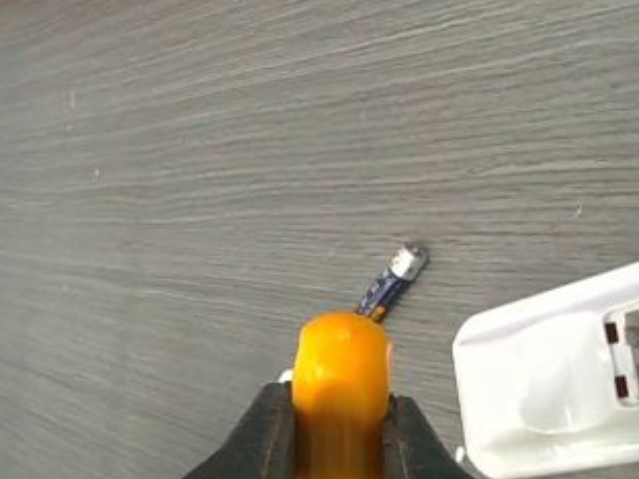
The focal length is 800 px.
Estimate the distance between the camera and the surface at (x=490, y=121). Use millimeters. Answer: ~258 mm
What's the straight distance from the surface at (x=146, y=5) over to the surface at (x=496, y=254), in millimeters? Answer: ~284 mm
Is the separation between the surface at (x=347, y=60) and the camera under 750 mm? Reply YES or NO. Answer: YES
is the surface at (x=578, y=351) behind the surface at (x=347, y=234) depth-wise
Reply YES or NO. Answer: NO
Depth of the surface at (x=496, y=254) from the viewer, in millimeters? Answer: ~248 mm
Can you tell how far the surface at (x=107, y=293) is from the camera, in millimeters? Answer: ~443 mm
